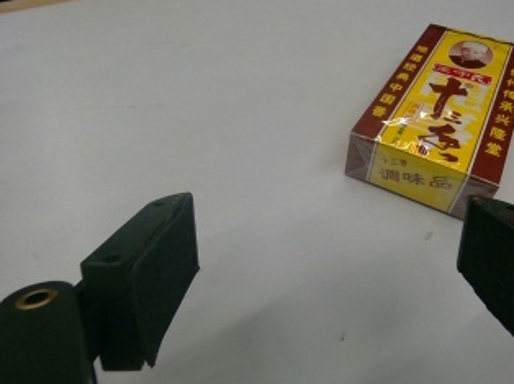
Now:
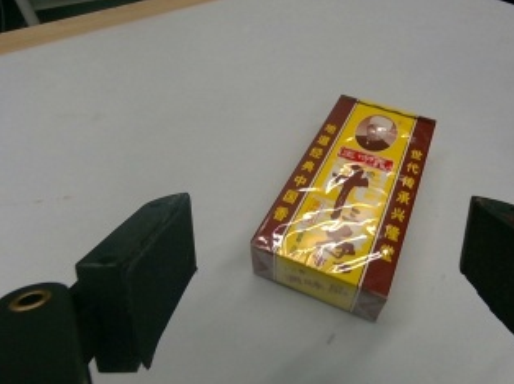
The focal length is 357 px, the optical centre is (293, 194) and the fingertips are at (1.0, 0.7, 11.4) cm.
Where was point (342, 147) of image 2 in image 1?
[437, 64]
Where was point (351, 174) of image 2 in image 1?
[448, 84]
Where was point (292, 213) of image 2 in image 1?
[390, 112]
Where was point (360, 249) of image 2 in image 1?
[466, 143]
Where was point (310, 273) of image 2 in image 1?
[412, 163]
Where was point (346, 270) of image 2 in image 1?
[452, 160]
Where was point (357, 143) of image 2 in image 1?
[451, 61]
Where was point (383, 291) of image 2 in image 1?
[494, 180]
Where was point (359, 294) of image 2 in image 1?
[465, 185]
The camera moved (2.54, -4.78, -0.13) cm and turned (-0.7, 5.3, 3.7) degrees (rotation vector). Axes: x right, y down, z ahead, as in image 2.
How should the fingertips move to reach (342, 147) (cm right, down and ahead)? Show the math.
In image 1: (437, 64)
Lens distortion: small
Corrected for the turn = (437, 64) rotated by (0.7, -5.3, -3.7) degrees = (392, 55)
Disparity in y = 55 - 147 = -92 px
Pixels from centre = 55 - 194 = -139 px
Depth = (focal length · move down - pixels from centre · move ahead) / disparity = (357 · (-4.78) - (-139) · (-0.13)) / (-92) = (-1706.46 - 18.07) / (-92) = -1724.53 / (-92) = 18.7 cm
Right of the camera = (x - centre x) · depth / focal length = (342 - 293) · 18.7 / 357 = 2.6 cm
Down from the camera = (y - centre y) · depth / focal length = (147 - 194) · 18.7 / 357 = -2.5 cm
Offset = (right, down, depth) - fingertips = (2.6, -2.5, 18.7) - (1.0, 0.7, 11.4) = (1.6, -3.2, 7.3) cm
Would the fingertips close on that exact spot? no
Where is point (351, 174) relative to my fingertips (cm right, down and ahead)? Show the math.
In image 1: (448, 84)
Lens distortion: small
Corrected for the turn = (448, 84) rotated by (0.7, -5.3, -3.7) degrees = (403, 75)
Disparity in y = 75 - 174 = -99 px
Pixels from centre = 75 - 194 = -119 px
Depth = (focal length · move down - pixels from centre · move ahead) / disparity = (357 · (-4.78) - (-119) · (-0.13)) / (-99) = (-1706.46 - 15.47) / (-99) = -1721.93 / (-99) = 17.4 cm
Right of the camera = (x - centre x) · depth / focal length = (351 - 293) · 17.4 / 357 = 2.8 cm
Down from the camera = (y - centre y) · depth / focal length = (174 - 194) · 17.4 / 357 = -1.0 cm
Offset = (right, down, depth) - fingertips = (2.8, -1.0, 17.4) - (1.0, 0.7, 11.4) = (1.8, -1.7, 6.0) cm
Would the fingertips close on that exact spot? no
